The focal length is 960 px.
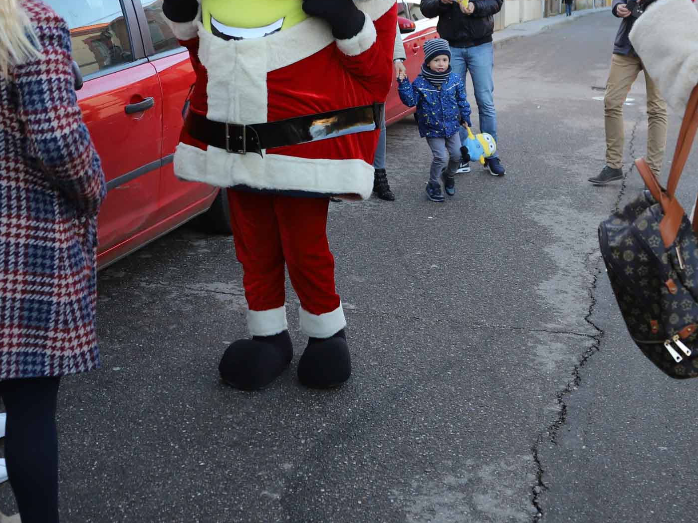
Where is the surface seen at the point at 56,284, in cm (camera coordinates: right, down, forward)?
(-68, 5, 227)

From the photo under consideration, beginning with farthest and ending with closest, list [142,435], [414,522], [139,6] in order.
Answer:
[139,6], [142,435], [414,522]

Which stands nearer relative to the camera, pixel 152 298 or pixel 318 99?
pixel 318 99

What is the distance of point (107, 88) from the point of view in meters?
4.02

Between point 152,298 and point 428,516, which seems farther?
point 152,298

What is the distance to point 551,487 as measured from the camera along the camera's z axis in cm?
303

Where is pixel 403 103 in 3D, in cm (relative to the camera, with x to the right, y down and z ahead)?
(49, -142, 860)

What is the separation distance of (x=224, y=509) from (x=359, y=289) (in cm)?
213

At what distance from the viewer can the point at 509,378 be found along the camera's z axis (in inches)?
151

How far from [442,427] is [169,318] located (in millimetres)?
1589

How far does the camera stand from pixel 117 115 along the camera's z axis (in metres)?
4.03

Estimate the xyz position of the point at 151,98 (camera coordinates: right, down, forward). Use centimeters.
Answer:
(-88, -73, 428)

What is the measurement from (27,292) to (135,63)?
7.63 ft

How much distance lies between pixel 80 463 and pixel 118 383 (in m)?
0.63

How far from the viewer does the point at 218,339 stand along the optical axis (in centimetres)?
423

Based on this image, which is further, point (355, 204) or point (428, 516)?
point (355, 204)

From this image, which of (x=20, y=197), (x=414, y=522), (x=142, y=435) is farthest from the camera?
(x=142, y=435)

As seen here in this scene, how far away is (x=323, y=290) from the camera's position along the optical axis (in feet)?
12.1

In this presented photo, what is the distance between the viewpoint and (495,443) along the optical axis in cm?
331

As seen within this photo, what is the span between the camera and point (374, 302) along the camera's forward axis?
15.4 feet

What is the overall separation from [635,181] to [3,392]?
6.04 m

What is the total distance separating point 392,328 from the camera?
14.3ft

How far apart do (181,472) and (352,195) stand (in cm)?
113
